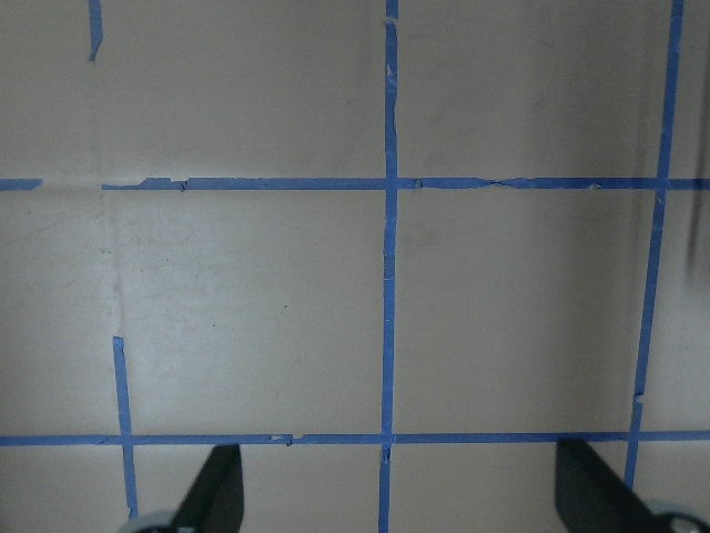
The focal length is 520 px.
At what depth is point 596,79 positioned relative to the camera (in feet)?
1.426

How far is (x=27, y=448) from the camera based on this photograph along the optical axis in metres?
0.486

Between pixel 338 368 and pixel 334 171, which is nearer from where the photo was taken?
pixel 334 171

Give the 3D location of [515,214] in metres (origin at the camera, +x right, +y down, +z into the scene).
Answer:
(0.139, -0.045, 0.454)

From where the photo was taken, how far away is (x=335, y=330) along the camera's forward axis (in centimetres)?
47.1

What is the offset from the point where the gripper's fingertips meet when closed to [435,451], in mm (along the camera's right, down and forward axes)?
(63, 119, 334)

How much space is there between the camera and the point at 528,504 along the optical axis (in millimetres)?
507

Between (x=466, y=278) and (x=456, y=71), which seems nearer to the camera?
(x=456, y=71)

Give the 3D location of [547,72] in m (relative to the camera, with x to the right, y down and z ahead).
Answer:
(0.160, -0.163, 0.433)

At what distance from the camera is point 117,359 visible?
0.472 m

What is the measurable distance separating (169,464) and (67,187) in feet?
0.890

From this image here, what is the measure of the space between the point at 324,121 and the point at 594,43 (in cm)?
23.4

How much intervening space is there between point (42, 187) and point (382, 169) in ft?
0.959

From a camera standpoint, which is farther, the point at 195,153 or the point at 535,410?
the point at 535,410

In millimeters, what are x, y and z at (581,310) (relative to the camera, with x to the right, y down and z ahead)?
(205, 40, 471)

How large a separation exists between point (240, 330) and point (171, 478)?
0.164 m

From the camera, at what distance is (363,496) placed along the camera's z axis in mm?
502

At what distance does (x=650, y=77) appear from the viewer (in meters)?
0.435

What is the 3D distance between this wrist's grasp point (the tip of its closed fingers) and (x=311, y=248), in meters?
0.310

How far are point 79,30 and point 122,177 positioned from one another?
0.398ft

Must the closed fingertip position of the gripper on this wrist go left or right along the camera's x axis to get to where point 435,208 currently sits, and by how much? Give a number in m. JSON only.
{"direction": "right", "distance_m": 0.057}

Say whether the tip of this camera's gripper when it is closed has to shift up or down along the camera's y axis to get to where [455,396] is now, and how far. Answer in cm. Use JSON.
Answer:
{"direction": "down", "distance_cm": 6.5}

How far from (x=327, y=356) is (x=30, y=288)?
0.272 m

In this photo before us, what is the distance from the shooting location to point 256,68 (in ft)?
1.405

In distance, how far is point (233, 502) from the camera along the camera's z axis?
137 mm
